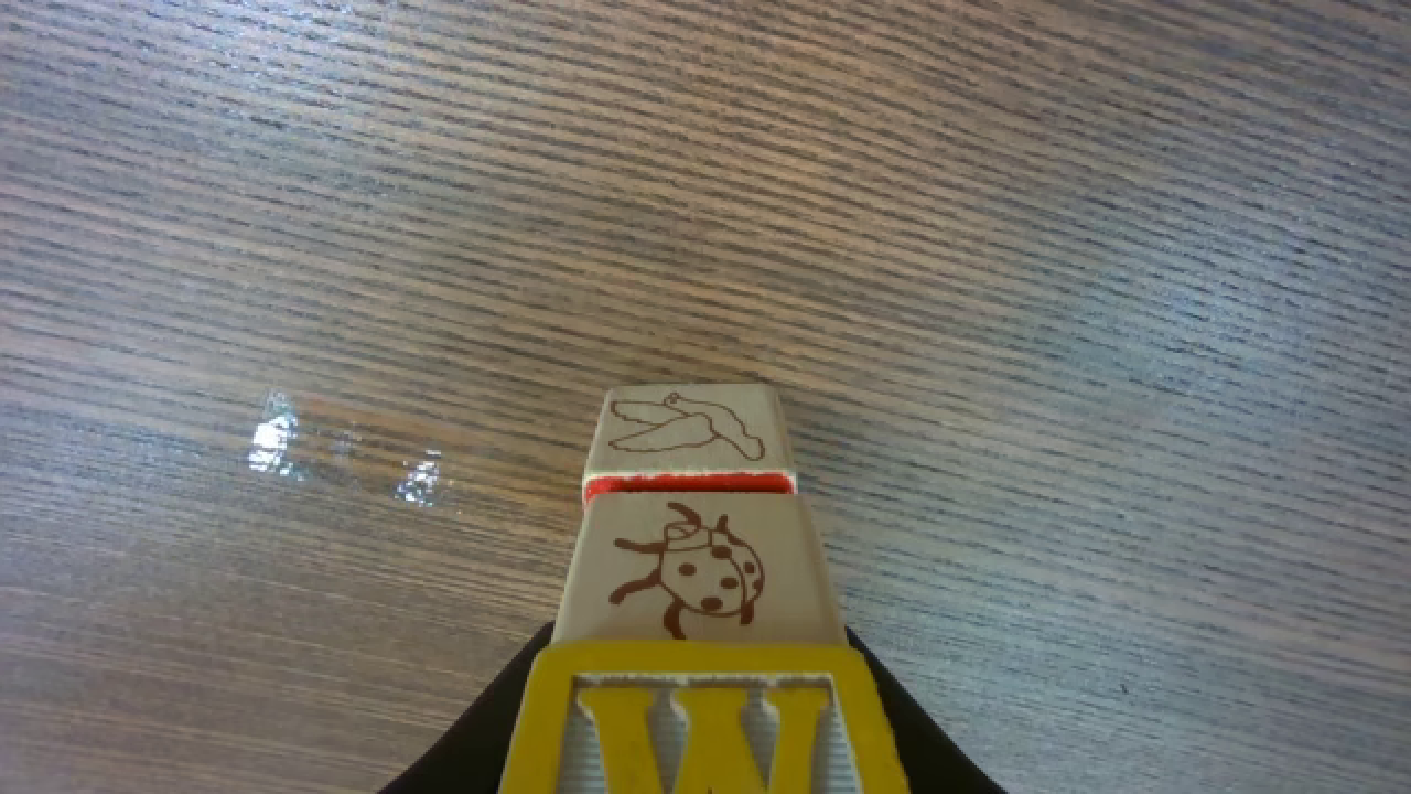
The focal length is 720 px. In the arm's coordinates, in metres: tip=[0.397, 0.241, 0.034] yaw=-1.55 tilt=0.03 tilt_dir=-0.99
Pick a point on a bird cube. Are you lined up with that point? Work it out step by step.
Bird cube: at (684, 428)
Where the gripper would land: (694, 488)
Error right in the picture ≈ -0.002 m
Error up in the picture ≈ 0.022 m
Picture right, in the arm's axes = (cos(yaw), sin(yaw)) = (cos(-1.55), sin(-1.55)) = (0.021, -1.000)
Picture up, in the arm's axes = (-sin(yaw), cos(yaw)) = (1.000, 0.021)
Move = error right * picture right + error up * picture up = -0.002 * (0.021, -1.000) + 0.022 * (1.000, 0.021) = (0.022, 0.002) m
New position = tip + move = (0.397, 0.241) + (0.022, 0.002) = (0.419, 0.243) m
Distance to move = sqrt(0.022^2 + 0.002^2) = 0.022 m
Lined up (within 0.02 m)? 0.022 >= 0.02, so no
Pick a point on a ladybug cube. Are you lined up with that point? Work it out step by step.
Ladybug cube: at (702, 570)
Where the gripper would land: (694, 488)
Error right in the picture ≈ 0.000 m
Error up in the picture ≈ 0.021 m, ignoring height (the point only appears below the landing spot because of the viewpoint)
Picture right, in the arm's axes = (cos(yaw), sin(yaw)) = (cos(-1.55), sin(-1.55)) = (0.021, -1.000)
Picture up, in the arm's axes = (-sin(yaw), cos(yaw)) = (1.000, 0.021)
Move = error right * picture right + error up * picture up = 0.000 * (0.021, -1.000) + 0.021 * (1.000, 0.021) = (0.021, 0.000) m
New position = tip + move = (0.397, 0.241) + (0.021, 0.000) = (0.418, 0.241) m
Distance to move = sqrt(0.021^2 + 0.000^2) = 0.021 m
Lined up (within 0.02 m)? 0.021 >= 0.02, so no
